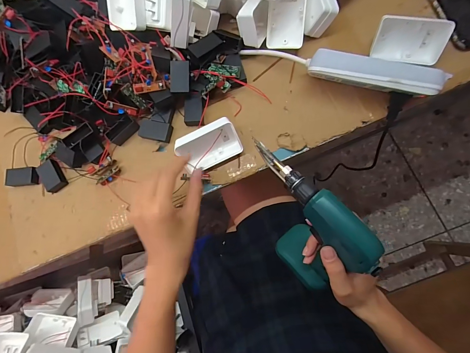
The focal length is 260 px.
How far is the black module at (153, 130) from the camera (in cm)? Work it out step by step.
Opposite edges: (139, 127), (171, 134)
Actual size ≈ 5.4 cm
Size in the image = √((171 − 139)² + (134 − 127)²) = 33 px
Depth = focal length × actual size / size in the image = 260 × 5.4 / 33 = 42.5 cm
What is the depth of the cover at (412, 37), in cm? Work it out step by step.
Opposite edges: (375, 34), (447, 43)
Actual size ≈ 10.3 cm
Size in the image = √((447 − 375)² + (43 − 34)²) = 73 px
Depth = focal length × actual size / size in the image = 260 × 10.3 / 73 = 36.7 cm
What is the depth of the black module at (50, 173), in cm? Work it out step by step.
Opposite edges: (43, 162), (59, 190)
Actual size ≈ 5.4 cm
Size in the image = √((59 − 43)² + (190 − 162)²) = 32 px
Depth = focal length × actual size / size in the image = 260 × 5.4 / 32 = 43.9 cm
